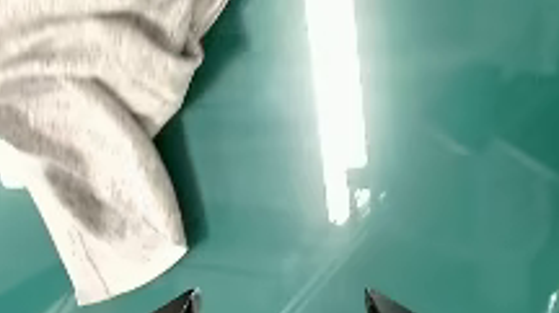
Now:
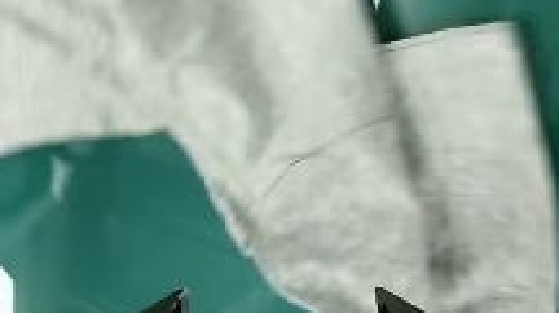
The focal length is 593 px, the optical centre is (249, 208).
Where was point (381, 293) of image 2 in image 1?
on the gripper
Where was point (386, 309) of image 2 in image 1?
on the gripper
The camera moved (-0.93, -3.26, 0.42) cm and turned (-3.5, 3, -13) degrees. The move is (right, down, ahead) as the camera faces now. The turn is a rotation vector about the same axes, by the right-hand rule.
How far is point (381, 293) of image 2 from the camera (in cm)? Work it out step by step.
Same point in image 1: it moves with the camera, so can't triangulate
Depth ≈ 19.0 cm
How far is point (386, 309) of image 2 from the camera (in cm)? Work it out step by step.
Same point in image 1: it moves with the camera, so can't triangulate
Depth ≈ 17.8 cm
